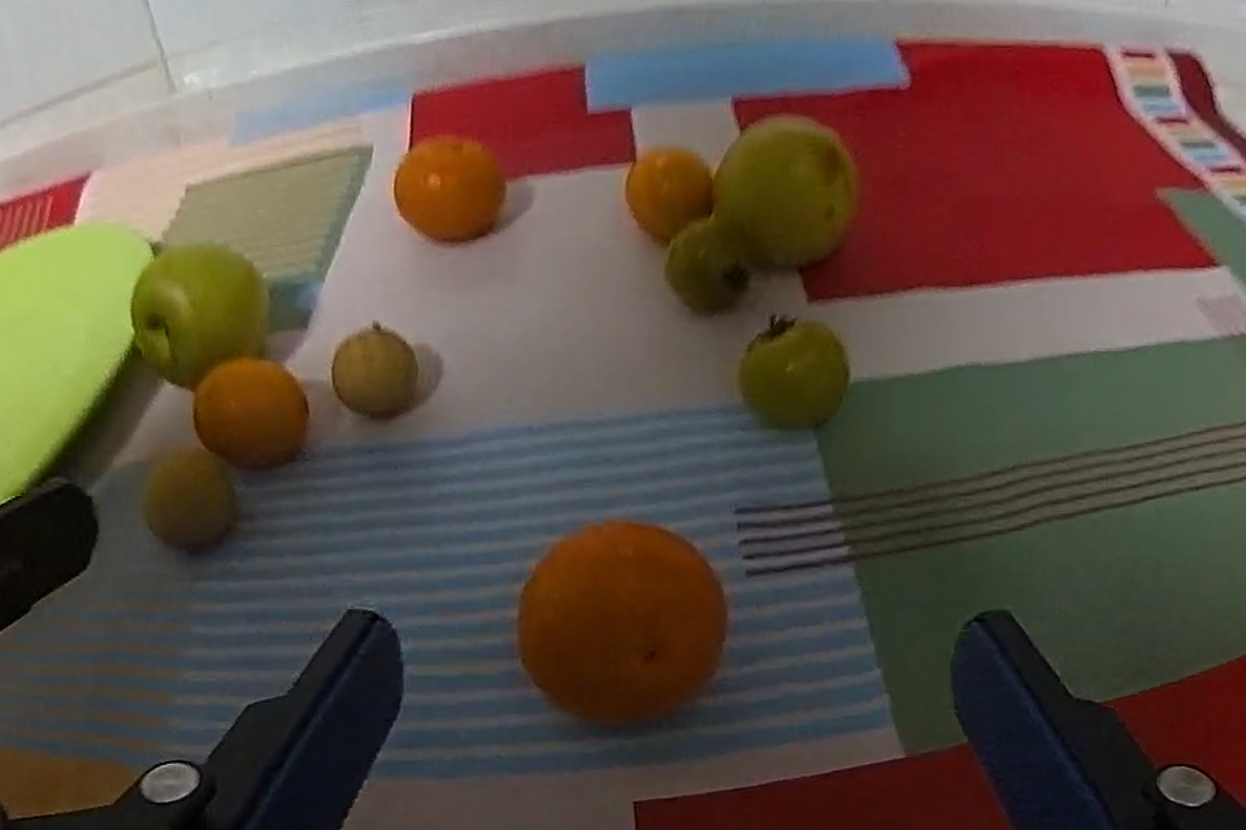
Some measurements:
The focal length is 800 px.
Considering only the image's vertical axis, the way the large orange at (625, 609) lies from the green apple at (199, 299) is down.
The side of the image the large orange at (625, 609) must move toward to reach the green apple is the left.
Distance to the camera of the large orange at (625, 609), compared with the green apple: closer.
